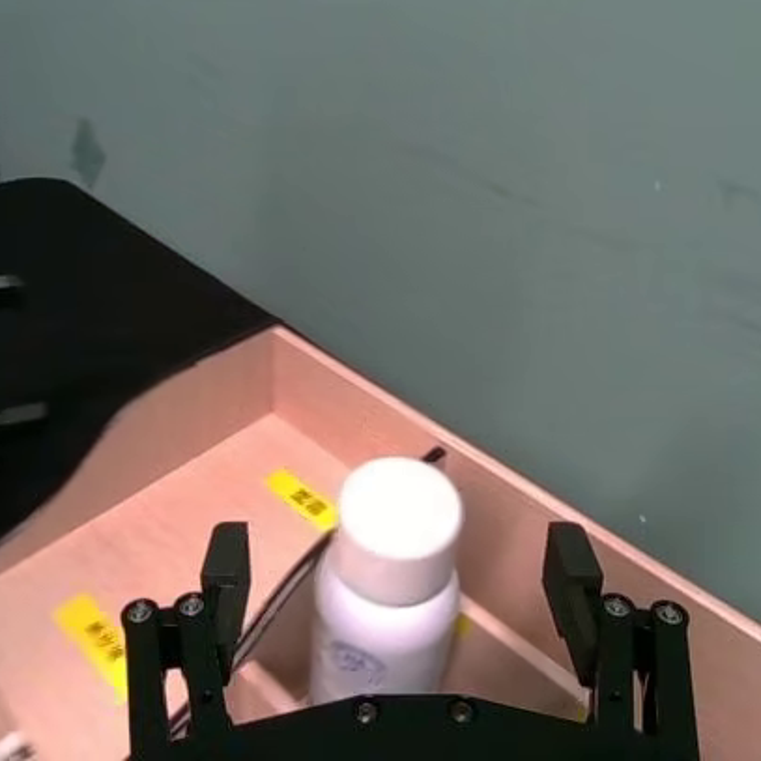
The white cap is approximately 31mm in width.
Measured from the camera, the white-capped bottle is 199mm away.
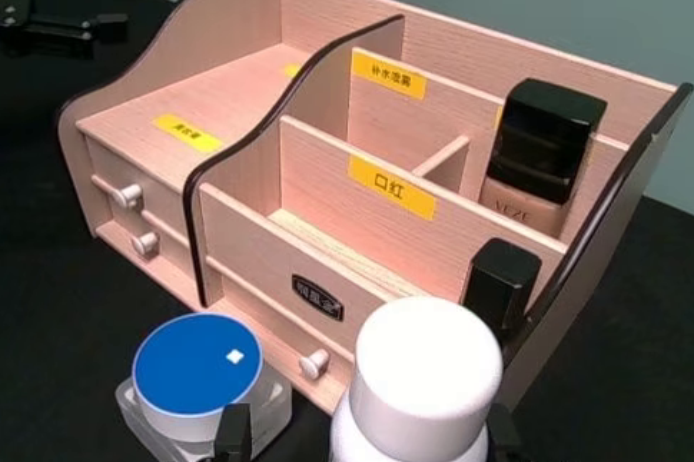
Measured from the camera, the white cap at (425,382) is 130mm away.
